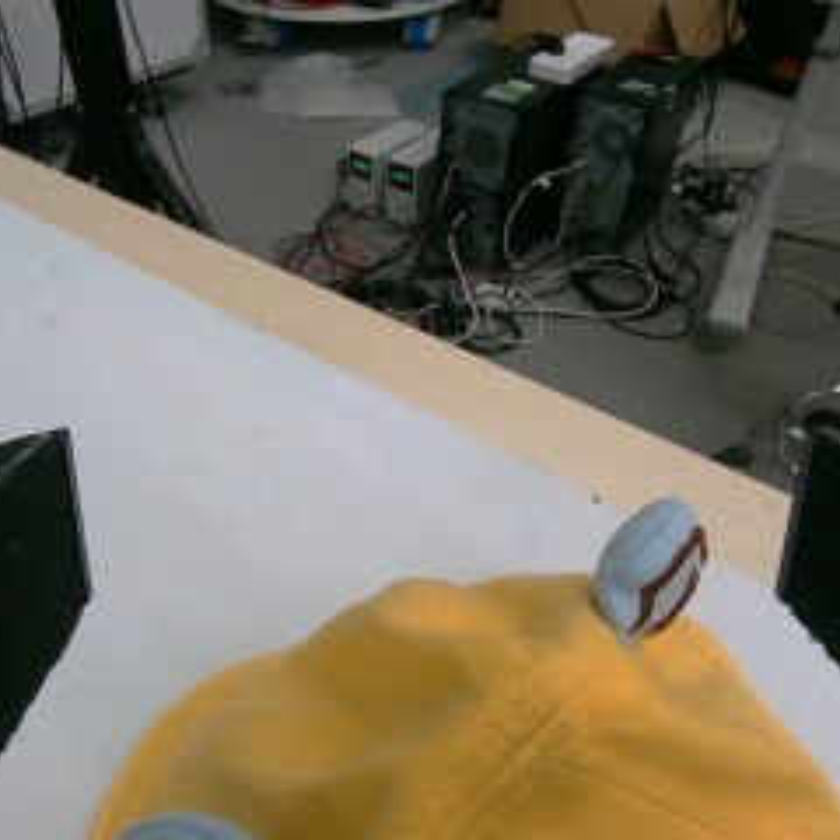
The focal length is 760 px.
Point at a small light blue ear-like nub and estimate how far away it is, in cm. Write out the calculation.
Pixel: (652, 561)
Opposite edges: (615, 532), (684, 602)
Size in the image = √((684 − 615)² + (602 − 532)²) = 98 px
True size ≈ 2.1 cm
Distance from the camera = focal length × true size ÷ size in the image = 760 × 2.1 ÷ 98 = 16.3 cm
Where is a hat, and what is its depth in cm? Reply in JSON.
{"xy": [467, 715], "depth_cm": 12.7}
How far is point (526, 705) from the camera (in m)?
0.129
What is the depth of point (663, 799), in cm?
13.7
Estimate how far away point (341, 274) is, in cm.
162.7
